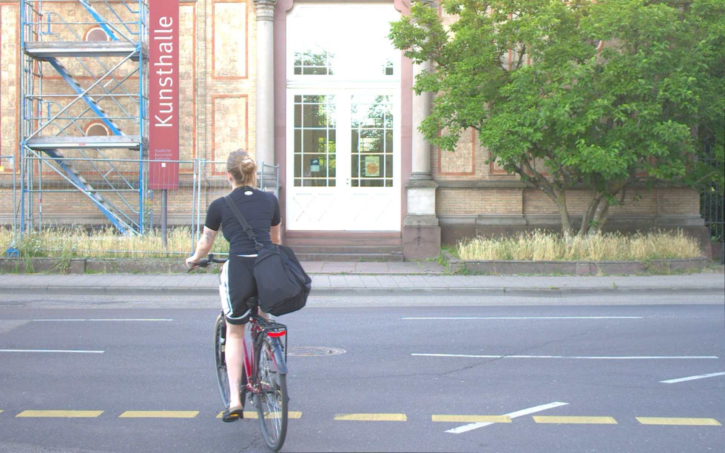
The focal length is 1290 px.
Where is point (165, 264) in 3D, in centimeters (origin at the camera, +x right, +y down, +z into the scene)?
(-380, 82, 2532)

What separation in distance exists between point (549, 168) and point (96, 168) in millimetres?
10370

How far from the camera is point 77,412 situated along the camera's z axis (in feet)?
30.0

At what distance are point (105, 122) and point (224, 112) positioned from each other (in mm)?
2755

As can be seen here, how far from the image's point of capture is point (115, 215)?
29696 mm

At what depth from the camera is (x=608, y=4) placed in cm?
2953

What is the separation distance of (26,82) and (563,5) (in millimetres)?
12609

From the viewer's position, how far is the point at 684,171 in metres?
25.2

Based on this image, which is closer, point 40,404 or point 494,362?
point 40,404

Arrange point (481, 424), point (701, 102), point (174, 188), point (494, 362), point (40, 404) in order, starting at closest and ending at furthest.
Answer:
point (481, 424) → point (40, 404) → point (494, 362) → point (701, 102) → point (174, 188)

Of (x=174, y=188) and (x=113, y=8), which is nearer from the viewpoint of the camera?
(x=174, y=188)

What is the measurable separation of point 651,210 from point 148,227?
1147 cm

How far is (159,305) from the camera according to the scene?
63.7ft

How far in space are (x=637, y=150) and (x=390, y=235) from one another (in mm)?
6695

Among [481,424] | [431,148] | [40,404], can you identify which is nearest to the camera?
[481,424]

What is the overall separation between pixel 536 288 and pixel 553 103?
3545 mm

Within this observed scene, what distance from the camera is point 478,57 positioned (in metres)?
25.7

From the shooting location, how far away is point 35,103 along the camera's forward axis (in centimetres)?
2744

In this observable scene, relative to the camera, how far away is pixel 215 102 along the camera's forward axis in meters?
29.6

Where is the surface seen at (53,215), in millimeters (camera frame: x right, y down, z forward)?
(-6978, -147, 29432)

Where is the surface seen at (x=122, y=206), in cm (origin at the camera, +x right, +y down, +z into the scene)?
(-543, -35, 2963)

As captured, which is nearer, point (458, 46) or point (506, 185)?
point (458, 46)

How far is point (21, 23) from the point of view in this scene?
29654 mm
